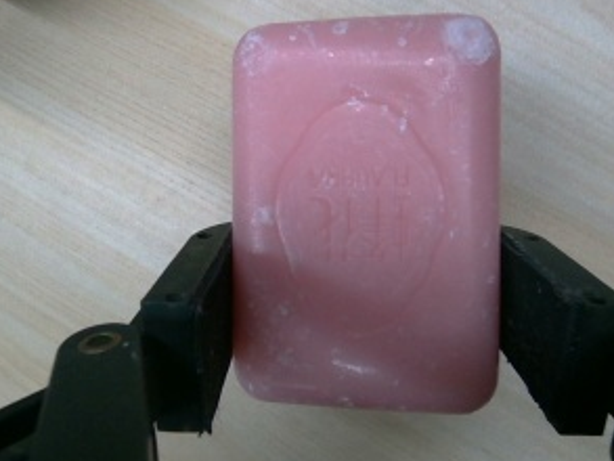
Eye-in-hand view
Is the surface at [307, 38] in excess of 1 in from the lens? yes
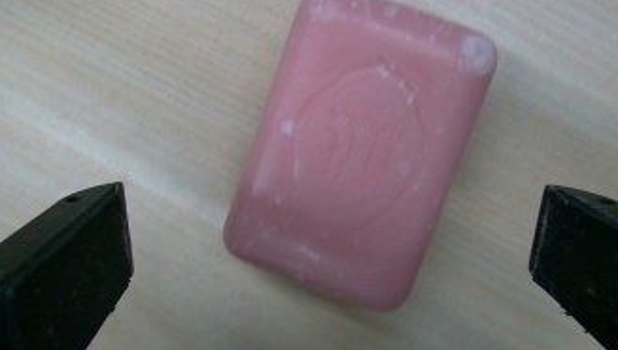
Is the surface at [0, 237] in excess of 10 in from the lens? no
